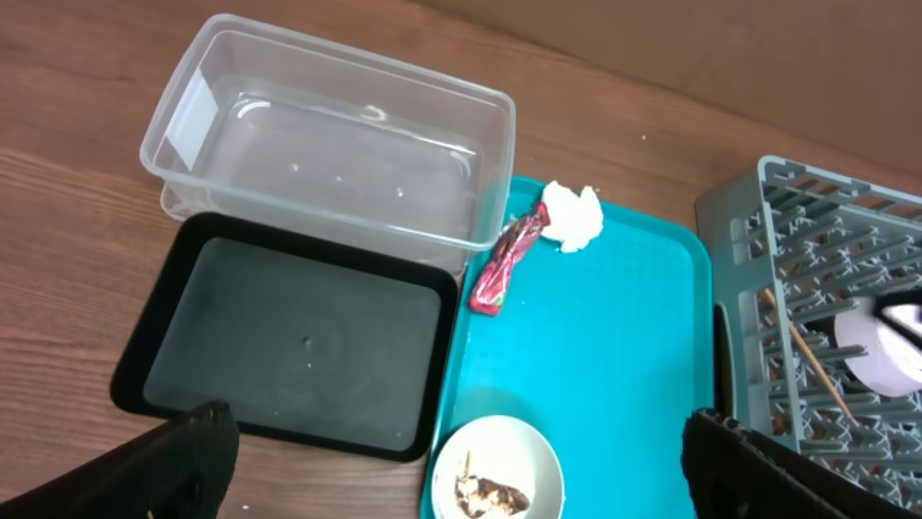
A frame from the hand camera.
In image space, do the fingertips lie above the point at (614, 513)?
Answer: Yes.
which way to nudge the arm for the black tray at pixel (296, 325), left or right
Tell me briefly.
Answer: From what I can see, left.
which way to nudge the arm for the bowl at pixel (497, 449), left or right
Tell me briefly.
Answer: From what I can see, right.
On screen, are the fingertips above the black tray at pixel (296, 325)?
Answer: No.
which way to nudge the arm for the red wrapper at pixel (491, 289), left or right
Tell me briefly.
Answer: From what I can see, right.
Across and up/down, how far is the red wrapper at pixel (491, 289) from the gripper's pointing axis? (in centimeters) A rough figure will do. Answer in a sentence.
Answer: Move the gripper 3 cm to the right and 17 cm down.
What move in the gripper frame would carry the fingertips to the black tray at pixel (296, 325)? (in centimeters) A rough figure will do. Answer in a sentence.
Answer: The hand-frame displacement from the fingertips to the black tray at pixel (296, 325) is 16 cm to the left, 19 cm down and 31 cm forward.
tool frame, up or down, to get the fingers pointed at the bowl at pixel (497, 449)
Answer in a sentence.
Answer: In the gripper's own frame, the vertical direction toward the bowl at pixel (497, 449) is down.
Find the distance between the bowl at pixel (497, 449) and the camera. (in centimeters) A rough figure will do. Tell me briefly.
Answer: Estimated at 44 cm.
